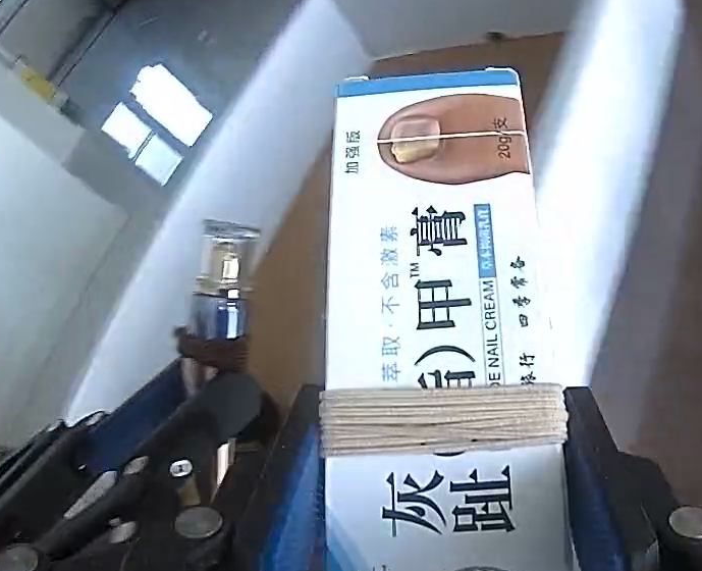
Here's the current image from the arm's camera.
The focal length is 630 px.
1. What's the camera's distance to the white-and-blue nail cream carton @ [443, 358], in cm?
around 11.0 cm
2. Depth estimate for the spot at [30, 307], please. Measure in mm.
around 2018 mm
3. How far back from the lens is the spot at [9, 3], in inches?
around 167.0 in
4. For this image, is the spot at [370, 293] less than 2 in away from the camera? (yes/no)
no
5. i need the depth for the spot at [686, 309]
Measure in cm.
around 28.0 cm
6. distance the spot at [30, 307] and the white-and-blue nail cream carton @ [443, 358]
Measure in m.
around 2.233 m
